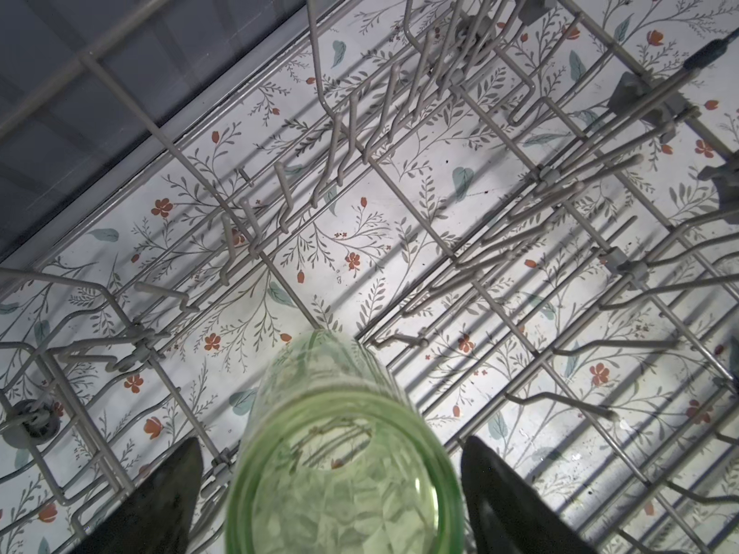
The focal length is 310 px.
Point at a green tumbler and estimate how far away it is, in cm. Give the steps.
Location: (381, 479)
Edge pixels: (242, 442), (439, 442)
Apparent size = 439 − 242 = 197 px
True size ≈ 5.2 cm
Distance = focal length × true size ÷ apparent size = 310 × 5.2 ÷ 197 = 8.2 cm
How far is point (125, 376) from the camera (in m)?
0.263
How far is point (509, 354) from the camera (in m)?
0.255
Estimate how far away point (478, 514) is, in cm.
8.3
